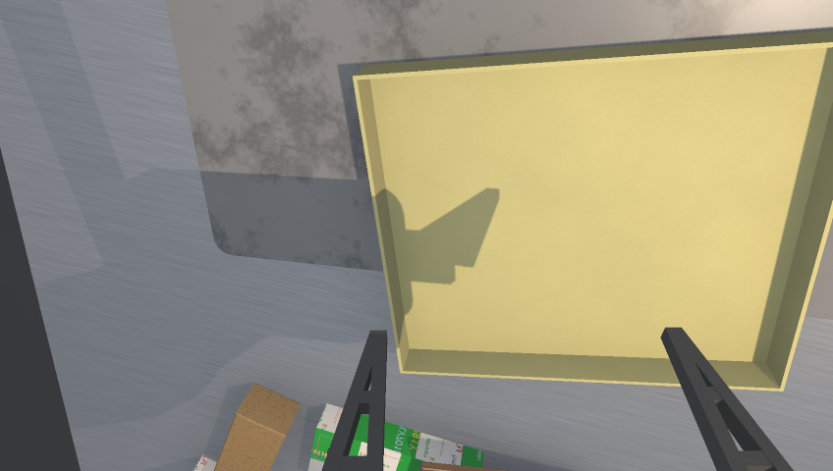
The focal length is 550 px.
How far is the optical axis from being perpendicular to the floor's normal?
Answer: 59 degrees
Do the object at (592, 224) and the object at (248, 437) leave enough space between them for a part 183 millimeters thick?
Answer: No
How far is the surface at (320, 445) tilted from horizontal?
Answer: 0 degrees
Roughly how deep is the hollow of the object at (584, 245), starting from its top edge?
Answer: 17 millimeters
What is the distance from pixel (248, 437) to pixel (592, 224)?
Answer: 224 millimeters
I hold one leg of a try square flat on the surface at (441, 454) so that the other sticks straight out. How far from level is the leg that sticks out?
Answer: 0 degrees
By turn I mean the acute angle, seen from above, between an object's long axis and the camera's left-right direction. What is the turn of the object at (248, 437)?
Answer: 66 degrees
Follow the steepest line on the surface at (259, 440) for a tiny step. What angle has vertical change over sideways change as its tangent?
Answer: 0 degrees
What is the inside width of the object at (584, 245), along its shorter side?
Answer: 145 millimeters
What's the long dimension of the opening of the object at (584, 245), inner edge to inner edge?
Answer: 169 millimeters
